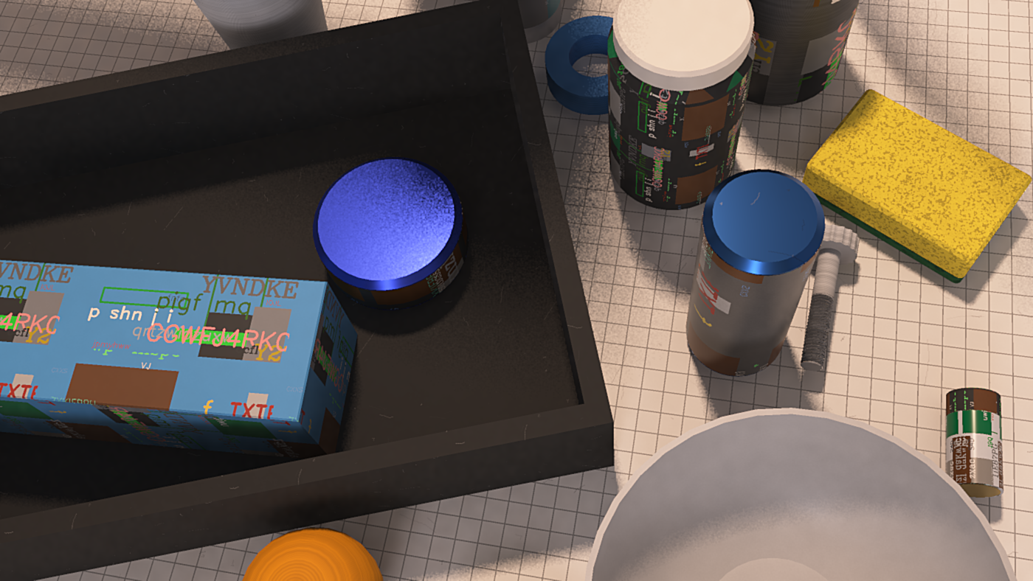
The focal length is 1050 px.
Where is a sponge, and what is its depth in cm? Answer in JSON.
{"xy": [914, 184], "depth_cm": 57.9}
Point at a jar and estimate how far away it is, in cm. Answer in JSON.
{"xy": [676, 96], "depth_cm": 51.4}
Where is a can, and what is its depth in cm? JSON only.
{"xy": [751, 269], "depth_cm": 45.3}
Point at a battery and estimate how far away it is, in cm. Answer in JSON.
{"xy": [975, 441], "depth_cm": 51.9}
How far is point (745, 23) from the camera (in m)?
0.508
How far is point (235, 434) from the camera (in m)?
0.539
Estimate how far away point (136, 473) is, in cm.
57.4
